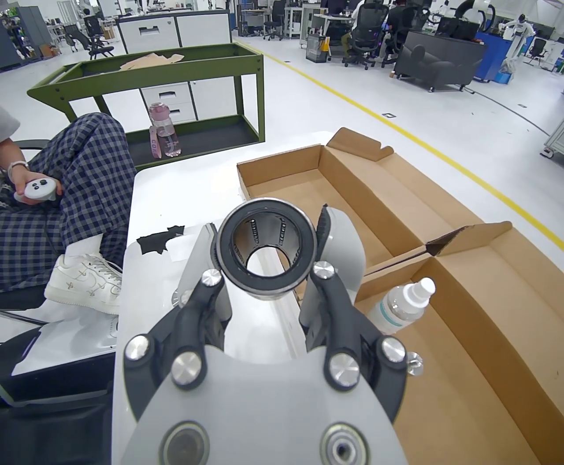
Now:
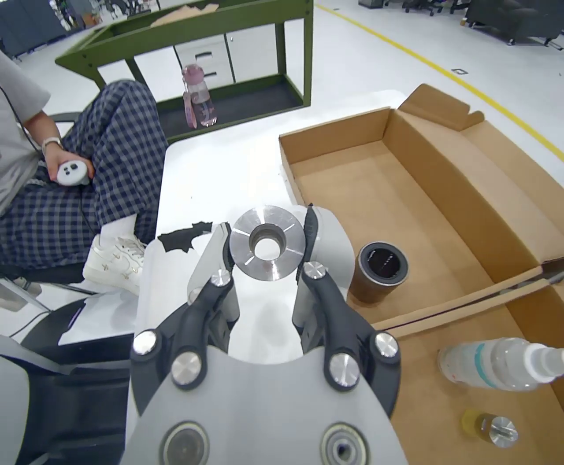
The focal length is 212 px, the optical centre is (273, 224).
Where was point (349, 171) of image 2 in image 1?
[294, 191]
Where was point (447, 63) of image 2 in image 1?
[378, 108]
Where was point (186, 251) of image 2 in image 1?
[160, 253]
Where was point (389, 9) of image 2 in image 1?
[331, 63]
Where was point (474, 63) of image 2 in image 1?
[400, 108]
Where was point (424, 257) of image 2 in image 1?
hidden
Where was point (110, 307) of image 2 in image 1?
[69, 332]
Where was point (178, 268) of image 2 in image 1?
[153, 271]
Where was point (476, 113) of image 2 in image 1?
[387, 148]
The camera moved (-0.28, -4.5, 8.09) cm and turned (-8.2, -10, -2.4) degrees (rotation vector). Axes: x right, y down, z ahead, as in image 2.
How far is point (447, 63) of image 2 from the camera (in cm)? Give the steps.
Same point in image 1: (378, 108)
Lens distortion: too large to triangulate
Depth ≈ 181.5 cm
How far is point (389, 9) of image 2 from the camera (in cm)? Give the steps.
Same point in image 1: (331, 63)
Lens distortion: too large to triangulate
Depth ≈ 303.4 cm
